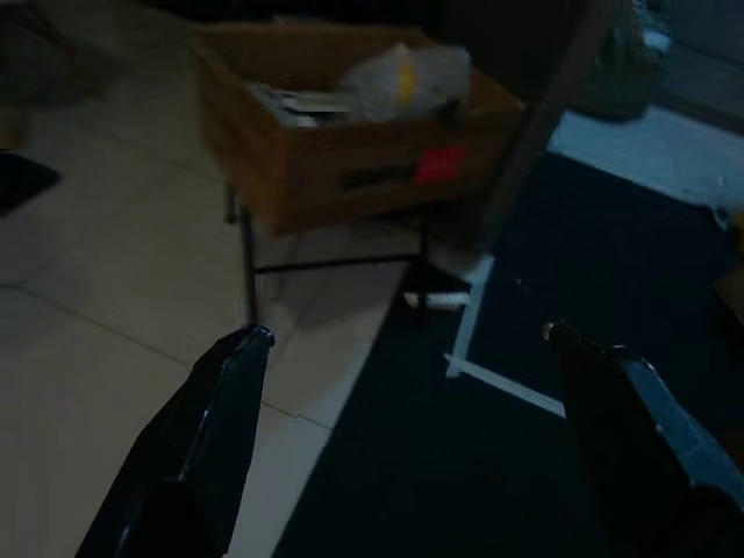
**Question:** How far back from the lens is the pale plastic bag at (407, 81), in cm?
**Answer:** 66.9 centimetres

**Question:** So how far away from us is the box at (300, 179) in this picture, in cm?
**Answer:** 64.4 centimetres

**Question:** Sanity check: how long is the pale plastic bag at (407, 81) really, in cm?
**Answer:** 19.8 centimetres

